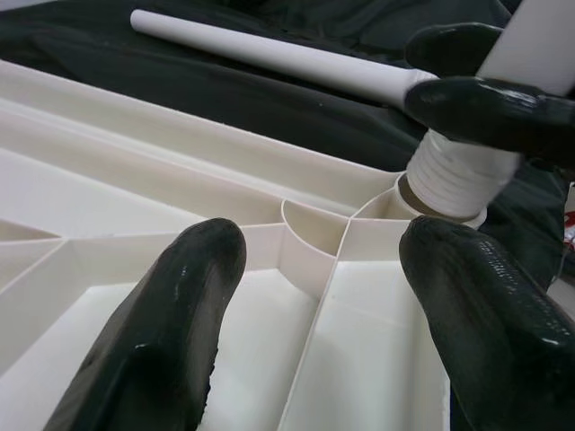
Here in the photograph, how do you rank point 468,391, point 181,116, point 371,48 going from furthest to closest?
point 371,48, point 181,116, point 468,391

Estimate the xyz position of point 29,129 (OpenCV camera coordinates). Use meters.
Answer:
(-0.173, -0.056, 0.237)

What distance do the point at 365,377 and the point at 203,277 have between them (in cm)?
9.5

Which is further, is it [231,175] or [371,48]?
[371,48]

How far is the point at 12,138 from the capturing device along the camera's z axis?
9.36 inches

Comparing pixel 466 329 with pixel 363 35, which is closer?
pixel 466 329

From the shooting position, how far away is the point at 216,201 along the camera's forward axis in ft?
0.72

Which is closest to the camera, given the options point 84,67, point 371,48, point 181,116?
point 181,116

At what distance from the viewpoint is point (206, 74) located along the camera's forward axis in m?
0.34

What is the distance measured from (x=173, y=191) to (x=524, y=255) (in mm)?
223

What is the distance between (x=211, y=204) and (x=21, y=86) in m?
0.16

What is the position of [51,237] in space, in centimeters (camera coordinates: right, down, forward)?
(-11.9, 1.1, 17.8)

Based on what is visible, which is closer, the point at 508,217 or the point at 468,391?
the point at 468,391

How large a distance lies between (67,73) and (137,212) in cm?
17.0

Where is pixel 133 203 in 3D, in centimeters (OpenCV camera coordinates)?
(-10.0, -0.7, 22.8)

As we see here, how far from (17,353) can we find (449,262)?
154 millimetres

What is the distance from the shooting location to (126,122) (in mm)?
238

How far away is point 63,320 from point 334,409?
11.6cm

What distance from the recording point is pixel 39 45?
1.077 feet

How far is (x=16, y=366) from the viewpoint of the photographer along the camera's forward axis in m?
0.13

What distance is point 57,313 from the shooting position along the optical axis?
150 mm

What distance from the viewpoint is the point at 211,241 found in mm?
83

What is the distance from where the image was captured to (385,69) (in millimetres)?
320
